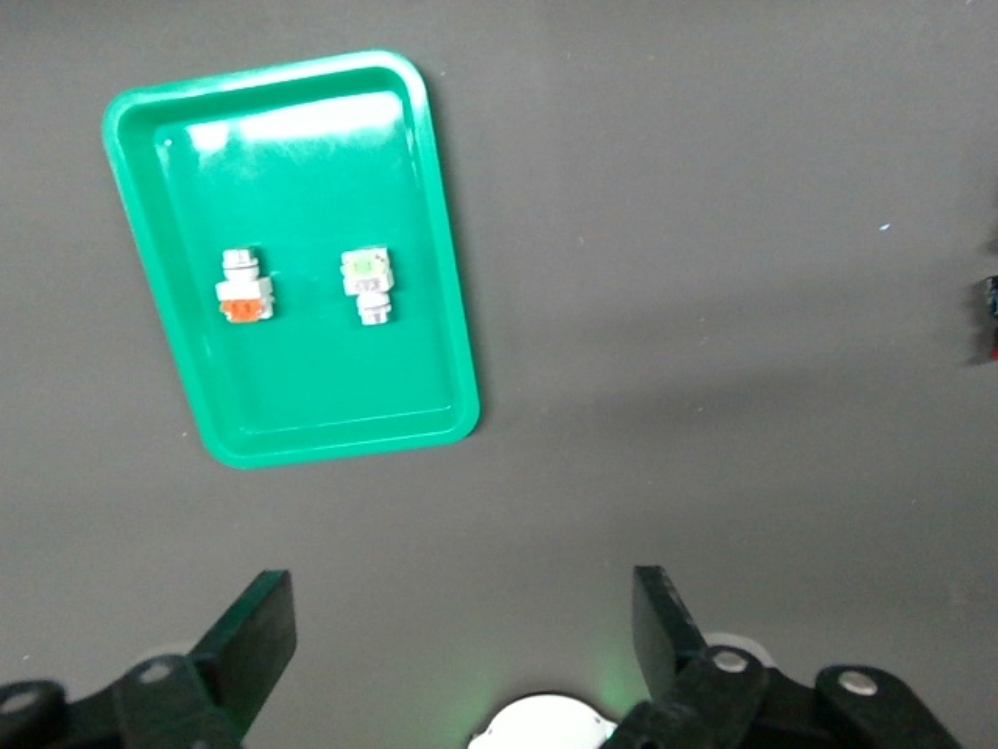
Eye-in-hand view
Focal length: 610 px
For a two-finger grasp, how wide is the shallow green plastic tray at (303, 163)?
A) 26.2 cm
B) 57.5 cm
A)

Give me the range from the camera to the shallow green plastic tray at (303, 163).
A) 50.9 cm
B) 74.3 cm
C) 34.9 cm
A)

